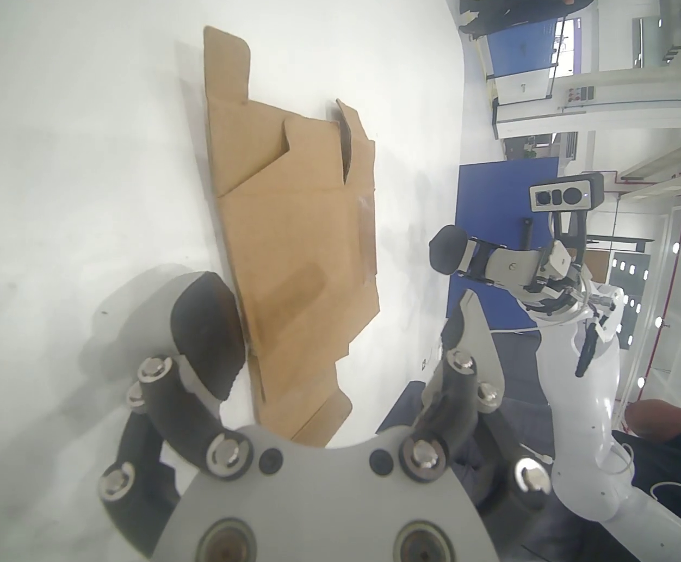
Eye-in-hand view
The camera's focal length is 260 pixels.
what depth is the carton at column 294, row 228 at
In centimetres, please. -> About 13.7 cm.
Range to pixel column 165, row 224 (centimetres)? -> Pixel column 165, row 224 sits about 9.4 cm away.
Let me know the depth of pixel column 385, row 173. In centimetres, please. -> Estimated at 25.6 cm.
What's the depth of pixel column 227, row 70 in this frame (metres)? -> Maybe 0.098 m.
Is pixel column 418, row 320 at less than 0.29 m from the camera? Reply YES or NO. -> NO
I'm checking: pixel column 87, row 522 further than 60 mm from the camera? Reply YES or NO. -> YES
